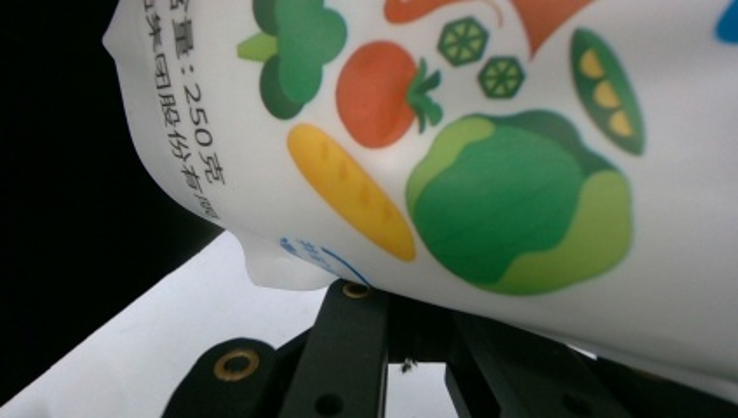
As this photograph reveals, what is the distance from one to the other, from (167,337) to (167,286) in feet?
0.227

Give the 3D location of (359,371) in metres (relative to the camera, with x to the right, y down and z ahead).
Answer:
(-0.001, 0.024, 0.056)

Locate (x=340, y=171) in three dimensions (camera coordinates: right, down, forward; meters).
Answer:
(-0.004, -0.006, 0.059)

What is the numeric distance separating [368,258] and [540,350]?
32 mm

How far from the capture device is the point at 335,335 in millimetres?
64

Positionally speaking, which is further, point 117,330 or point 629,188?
point 117,330

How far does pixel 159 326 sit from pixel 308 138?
31.0 centimetres

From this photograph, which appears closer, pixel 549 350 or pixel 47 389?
pixel 549 350

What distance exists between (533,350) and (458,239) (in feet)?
0.083

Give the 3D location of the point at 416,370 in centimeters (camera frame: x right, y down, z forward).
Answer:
(2.5, 8.2, 19.4)

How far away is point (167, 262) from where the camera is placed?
0.383 meters

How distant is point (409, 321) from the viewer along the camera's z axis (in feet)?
0.266

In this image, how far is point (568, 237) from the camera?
1.79 inches

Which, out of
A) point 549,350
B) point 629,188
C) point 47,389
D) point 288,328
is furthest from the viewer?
point 47,389

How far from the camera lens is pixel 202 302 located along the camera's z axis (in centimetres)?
30.8

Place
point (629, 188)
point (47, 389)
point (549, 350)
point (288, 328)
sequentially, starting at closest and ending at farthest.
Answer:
1. point (629, 188)
2. point (549, 350)
3. point (288, 328)
4. point (47, 389)

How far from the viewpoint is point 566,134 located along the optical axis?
0.043m

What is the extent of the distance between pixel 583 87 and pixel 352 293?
54 mm

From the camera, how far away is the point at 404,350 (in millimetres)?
83

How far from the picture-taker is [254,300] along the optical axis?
0.284 m

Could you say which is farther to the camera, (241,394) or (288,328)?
(288,328)

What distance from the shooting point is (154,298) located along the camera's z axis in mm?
338

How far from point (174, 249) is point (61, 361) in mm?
128
